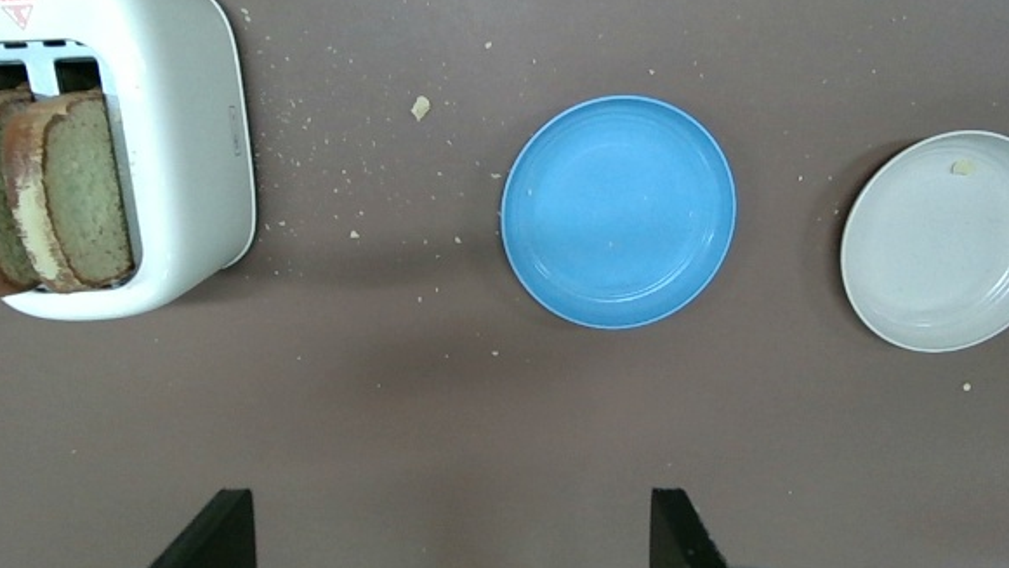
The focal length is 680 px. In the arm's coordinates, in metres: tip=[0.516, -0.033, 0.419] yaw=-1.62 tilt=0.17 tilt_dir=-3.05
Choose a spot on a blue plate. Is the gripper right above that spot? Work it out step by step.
Blue plate: pixel (620, 190)
Spot straight below the gripper: (471, 193)
Gap right in the picture ≈ 0.128 m
Gap up in the picture ≈ 0.000 m
Picture right, in the arm's axes = (cos(yaw), sin(yaw)) = (cos(-1.62), sin(-1.62)) = (-0.049, -0.999)
Picture up, in the arm's axes = (-sin(yaw), cos(yaw)) = (0.999, -0.049)
Move = gap right * picture right + gap up * picture up = 0.128 * (-0.049, -0.999) + 0.000 * (0.999, -0.049) = (-0.006, -0.128) m
Goal = tip + move = (0.516, -0.033) + (-0.006, -0.128) = (0.510, -0.161) m
Distance to move = sqrt((-0.006)^2 + (-0.128)^2) = 0.128 m
Lined up (within 0.02 m)? 0.128 >= 0.02, so no
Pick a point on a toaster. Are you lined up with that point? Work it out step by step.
Toaster: pixel (52, 19)
Spot straight below the gripper: (471, 193)
Gap right in the picture ≈ -0.235 m
Gap up in the picture ≈ 0.138 m
Picture right, in the arm's axes = (cos(yaw), sin(yaw)) = (cos(-1.62), sin(-1.62)) = (-0.049, -0.999)
Picture up, in the arm's axes = (-sin(yaw), cos(yaw)) = (0.999, -0.049)
Move = gap right * picture right + gap up * picture up = -0.235 * (-0.049, -0.999) + 0.138 * (0.999, -0.049) = (0.149, 0.228) m
Goal = tip + move = (0.516, -0.033) + (0.149, 0.228) = (0.665, 0.195) m
Distance to move = sqrt(0.149^2 + 0.228^2) = 0.272 m
Lined up (within 0.02 m)? 0.272 >= 0.02, so no
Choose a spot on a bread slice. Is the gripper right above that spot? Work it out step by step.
Bread slice: pixel (61, 167)
Spot straight below the gripper: (471, 193)
Gap right in the picture ≈ -0.213 m
Gap up in the picture ≈ 0.059 m
Picture right, in the arm's axes = (cos(yaw), sin(yaw)) = (cos(-1.62), sin(-1.62)) = (-0.049, -0.999)
Picture up, in the arm's axes = (-sin(yaw), cos(yaw)) = (0.999, -0.049)
Move = gap right * picture right + gap up * picture up = -0.213 * (-0.049, -0.999) + 0.059 * (0.999, -0.049) = (0.069, 0.210) m
Goal = tip + move = (0.516, -0.033) + (0.069, 0.210) = (0.585, 0.177) m
Distance to move = sqrt(0.069^2 + 0.210^2) = 0.221 m
Lined up (within 0.02 m)? 0.221 >= 0.02, so no
